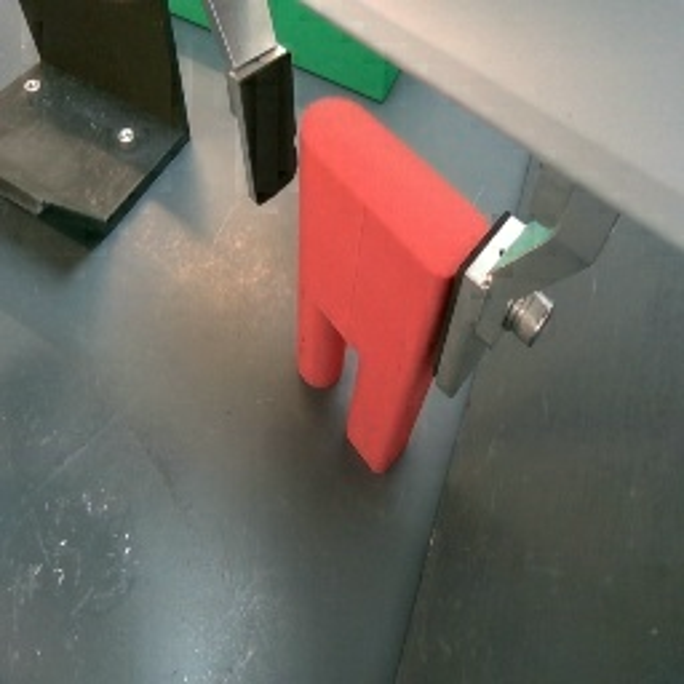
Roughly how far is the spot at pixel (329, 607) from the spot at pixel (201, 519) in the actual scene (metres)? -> 0.059 metres.
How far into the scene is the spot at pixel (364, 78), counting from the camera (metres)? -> 0.303 metres.
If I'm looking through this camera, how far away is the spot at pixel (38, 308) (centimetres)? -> 20.9 centimetres.
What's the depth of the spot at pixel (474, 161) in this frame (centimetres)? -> 28.9 centimetres.
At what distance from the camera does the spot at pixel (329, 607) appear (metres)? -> 0.162 metres.
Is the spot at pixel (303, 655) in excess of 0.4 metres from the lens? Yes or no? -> No.
